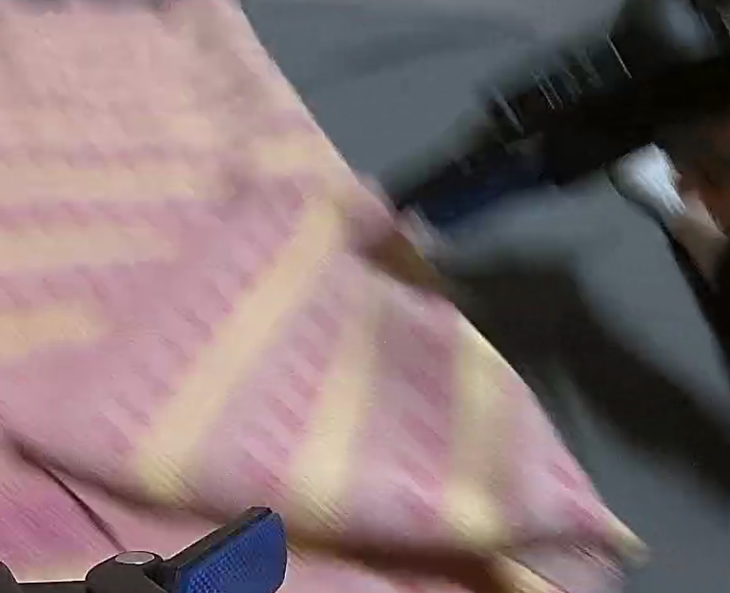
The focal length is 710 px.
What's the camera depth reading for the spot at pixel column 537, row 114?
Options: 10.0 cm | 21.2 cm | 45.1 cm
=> 21.2 cm
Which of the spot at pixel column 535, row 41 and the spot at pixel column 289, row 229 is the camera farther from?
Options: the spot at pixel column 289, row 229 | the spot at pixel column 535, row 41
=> the spot at pixel column 535, row 41
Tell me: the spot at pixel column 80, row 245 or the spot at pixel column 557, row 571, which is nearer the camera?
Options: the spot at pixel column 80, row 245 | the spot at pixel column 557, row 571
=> the spot at pixel column 557, row 571
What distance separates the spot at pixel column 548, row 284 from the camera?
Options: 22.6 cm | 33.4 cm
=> 33.4 cm
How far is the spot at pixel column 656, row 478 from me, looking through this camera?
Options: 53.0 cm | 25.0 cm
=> 25.0 cm
